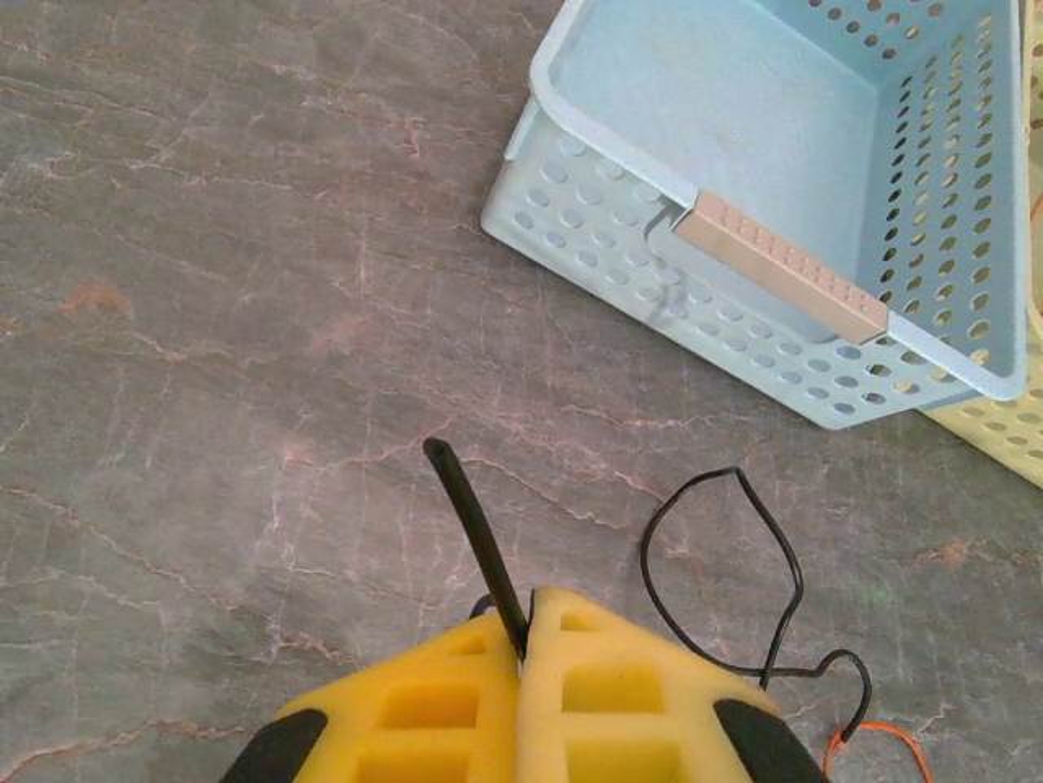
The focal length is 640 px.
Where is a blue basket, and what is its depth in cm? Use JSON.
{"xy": [752, 172], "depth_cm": 34.3}
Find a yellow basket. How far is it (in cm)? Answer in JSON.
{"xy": [1004, 431], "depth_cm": 31.4}
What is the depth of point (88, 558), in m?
0.184
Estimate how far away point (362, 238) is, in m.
0.250
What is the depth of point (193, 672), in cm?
18.3
